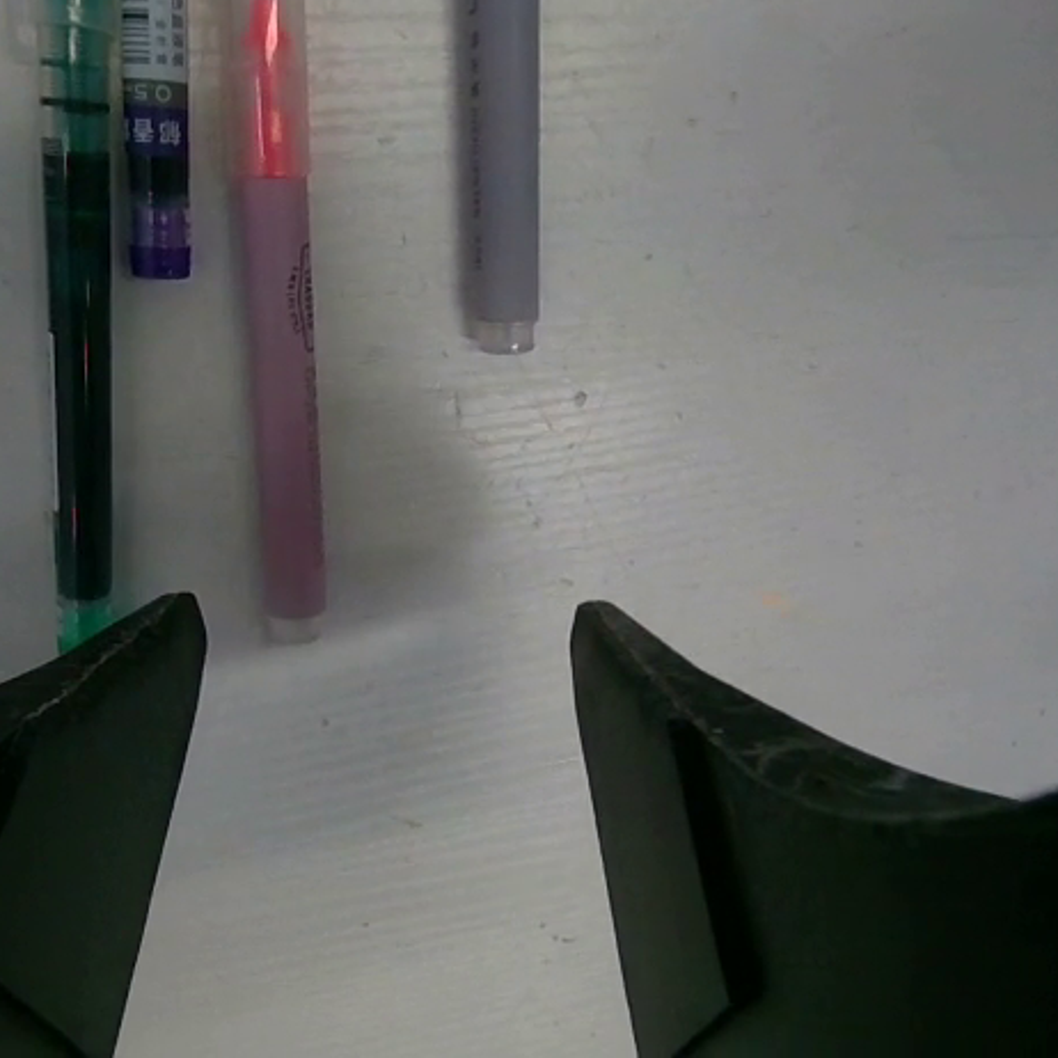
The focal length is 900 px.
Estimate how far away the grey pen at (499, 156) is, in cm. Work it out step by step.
True size ≈ 1.4 cm
Endpoints: (459, 156), (539, 156)
Size in the image = 539 − 459 = 80 px
Depth = focal length × true size ÷ size in the image = 900 × 1.4 ÷ 80 = 15.8 cm
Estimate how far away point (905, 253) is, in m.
0.17
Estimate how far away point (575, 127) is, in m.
0.15
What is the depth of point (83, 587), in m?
0.15
